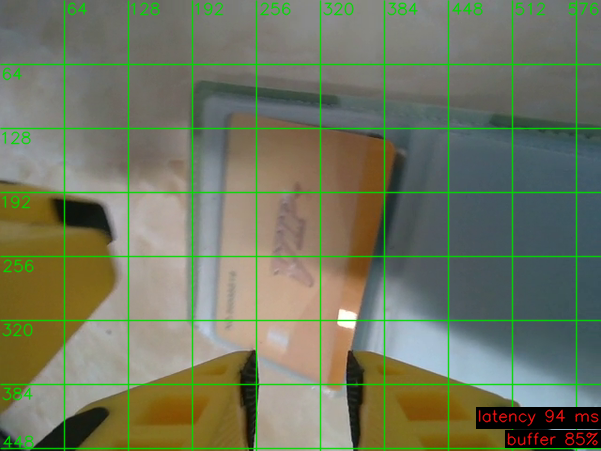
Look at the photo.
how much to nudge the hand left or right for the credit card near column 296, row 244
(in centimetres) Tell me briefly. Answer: 0.2 cm left, approximately.
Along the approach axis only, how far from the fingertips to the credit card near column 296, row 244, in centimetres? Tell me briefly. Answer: 3.7 cm more.
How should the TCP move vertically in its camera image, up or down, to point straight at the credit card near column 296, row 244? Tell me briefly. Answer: In the picture, up.
